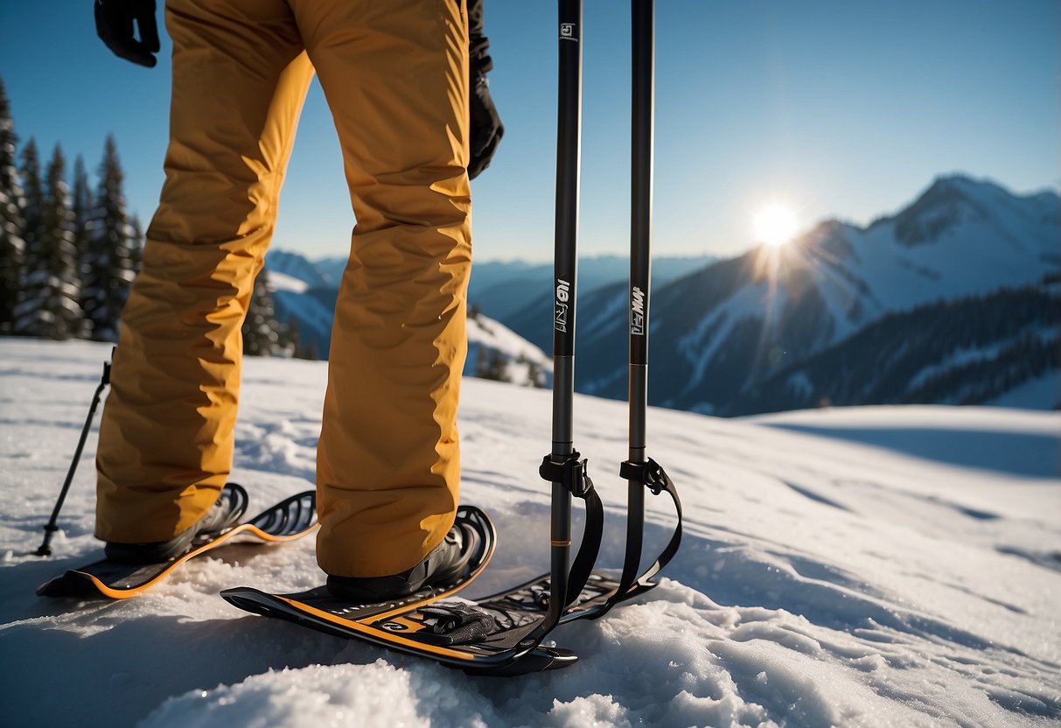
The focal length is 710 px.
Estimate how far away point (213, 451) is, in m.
1.278
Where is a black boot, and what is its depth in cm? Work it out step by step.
Position in the image: (418, 575)
Edges: (337, 598), (484, 542)
Apparent size = √((484 − 337)² + (598 − 542)²) = 157 px
Real size ≈ 25.7 cm
Depth = focal length × real size / apparent size = 710 × 25.7 / 157 = 116.2 cm
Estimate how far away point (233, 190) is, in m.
1.233
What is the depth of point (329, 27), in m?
1.086
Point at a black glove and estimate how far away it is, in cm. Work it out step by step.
Position in the image: (483, 124)
Edges: (478, 174), (482, 71)
Apparent size = √((482 − 478)² + (174 − 71)²) = 103 px
Real size ≈ 20.0 cm
Depth = focal length × real size / apparent size = 710 × 20.0 / 103 = 137.9 cm
